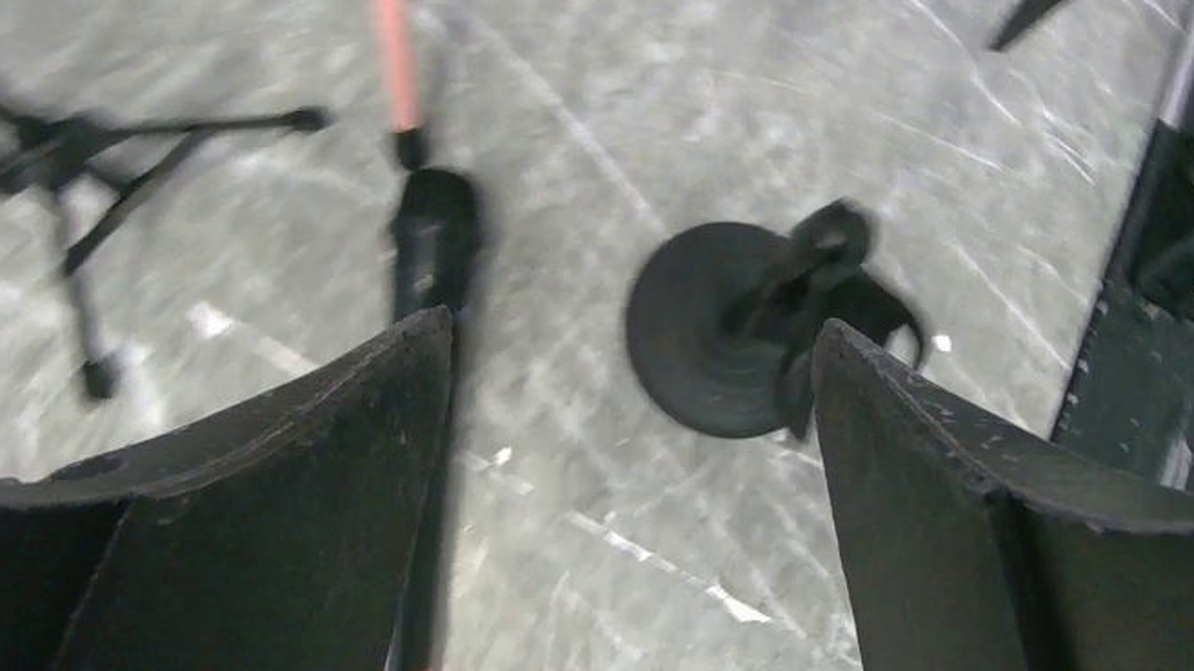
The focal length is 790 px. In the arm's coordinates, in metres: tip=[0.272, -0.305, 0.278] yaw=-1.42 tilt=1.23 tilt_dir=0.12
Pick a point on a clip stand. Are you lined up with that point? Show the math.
Clip stand: pixel (726, 315)
Where the gripper would land if lowered straight down: (598, 445)
Error right in the picture ≈ 0.061 m
Error up in the picture ≈ 0.064 m
Picture right, in the arm's axes = (cos(yaw), sin(yaw)) = (cos(-1.42), sin(-1.42)) = (0.150, -0.989)
Picture up, in the arm's axes = (-sin(yaw), cos(yaw)) = (0.989, 0.150)
Move = error right * picture right + error up * picture up = 0.061 * (0.150, -0.989) + 0.064 * (0.989, 0.150) = (0.072, -0.051) m
Target = tip + move = (0.272, -0.305) + (0.072, -0.051) = (0.344, -0.356) m
Length of the move = sqrt(0.072^2 + (-0.051)^2) = 0.088 m
Lined up (within 0.02 m)? 0.088 >= 0.02, so no
